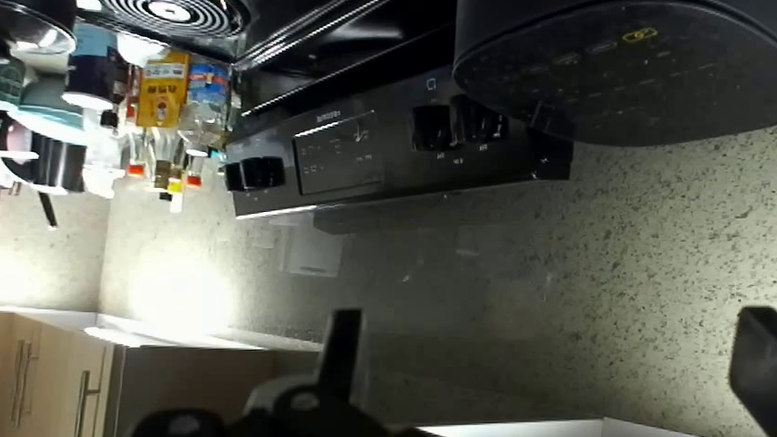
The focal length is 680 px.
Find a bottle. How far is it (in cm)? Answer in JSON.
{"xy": [207, 91], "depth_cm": 122.4}
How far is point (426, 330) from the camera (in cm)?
98.1
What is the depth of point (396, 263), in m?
1.053
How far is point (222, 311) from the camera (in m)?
1.568
